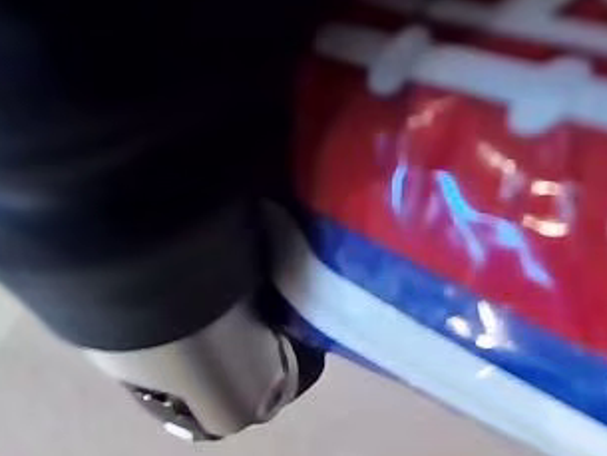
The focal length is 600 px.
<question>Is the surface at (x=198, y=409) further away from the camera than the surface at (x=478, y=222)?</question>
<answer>Yes.</answer>
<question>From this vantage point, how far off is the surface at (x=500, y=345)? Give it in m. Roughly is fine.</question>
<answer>0.05 meters.</answer>
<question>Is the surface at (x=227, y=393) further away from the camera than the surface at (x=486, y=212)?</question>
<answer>Yes.</answer>
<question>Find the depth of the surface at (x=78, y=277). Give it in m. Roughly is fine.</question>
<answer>0.06 meters.</answer>
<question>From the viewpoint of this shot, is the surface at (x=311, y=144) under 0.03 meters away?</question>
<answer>No.</answer>
